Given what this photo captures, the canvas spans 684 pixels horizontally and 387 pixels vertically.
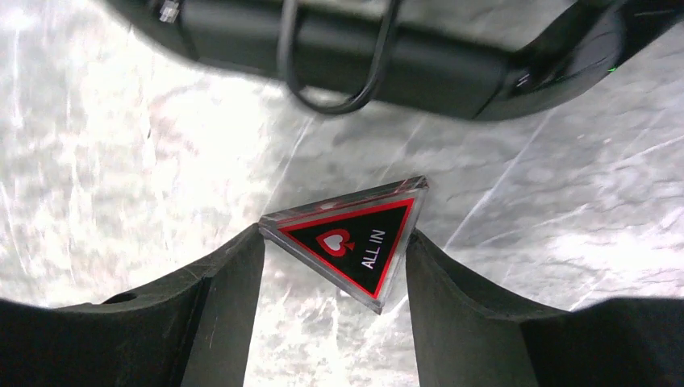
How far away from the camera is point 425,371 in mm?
108

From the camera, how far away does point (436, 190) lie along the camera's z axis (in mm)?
141

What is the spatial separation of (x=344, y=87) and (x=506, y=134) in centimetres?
6.6

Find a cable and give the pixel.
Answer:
(377,68)

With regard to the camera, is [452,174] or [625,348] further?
[452,174]

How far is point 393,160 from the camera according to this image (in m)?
0.135

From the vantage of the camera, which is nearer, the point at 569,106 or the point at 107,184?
the point at 569,106

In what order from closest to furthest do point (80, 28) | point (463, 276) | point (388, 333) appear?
point (463, 276), point (80, 28), point (388, 333)

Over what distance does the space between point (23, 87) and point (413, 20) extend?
0.461 ft

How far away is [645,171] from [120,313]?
0.173 m

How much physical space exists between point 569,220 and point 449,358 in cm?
9.8

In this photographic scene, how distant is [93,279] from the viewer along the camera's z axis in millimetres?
171

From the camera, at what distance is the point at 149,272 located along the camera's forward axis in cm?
16.8

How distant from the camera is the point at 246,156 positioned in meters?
0.136

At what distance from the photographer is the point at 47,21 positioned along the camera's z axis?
115 millimetres

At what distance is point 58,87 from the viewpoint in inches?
4.93

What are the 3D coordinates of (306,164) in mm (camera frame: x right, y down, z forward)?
(-16, -11, 137)

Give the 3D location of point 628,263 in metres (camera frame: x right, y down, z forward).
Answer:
(0.126, 0.032, 0.155)
